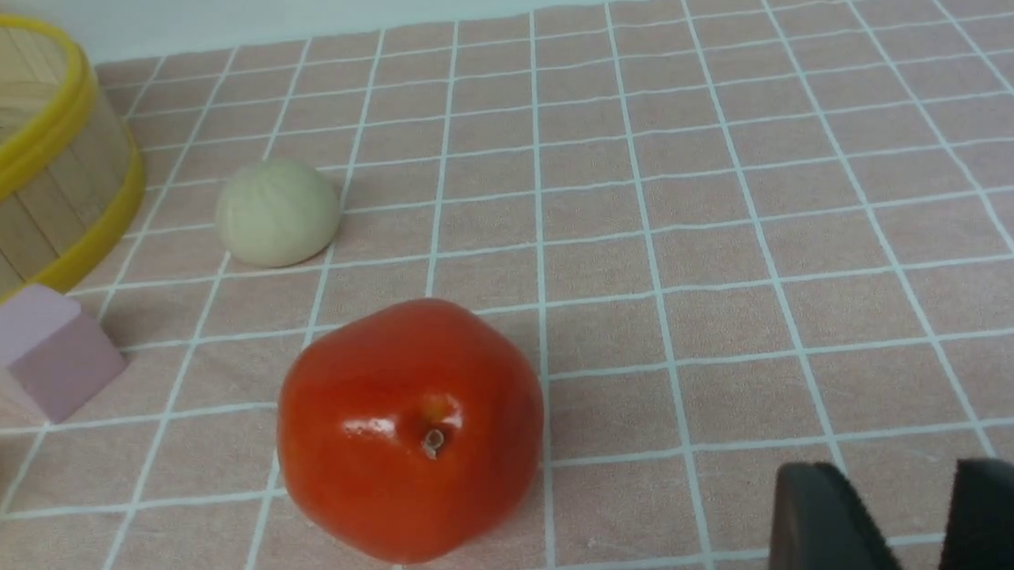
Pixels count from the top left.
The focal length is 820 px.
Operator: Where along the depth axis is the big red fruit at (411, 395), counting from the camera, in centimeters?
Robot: Roughly 22.2 centimeters.
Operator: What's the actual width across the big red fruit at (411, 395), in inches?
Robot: Roughly 3.1 inches.
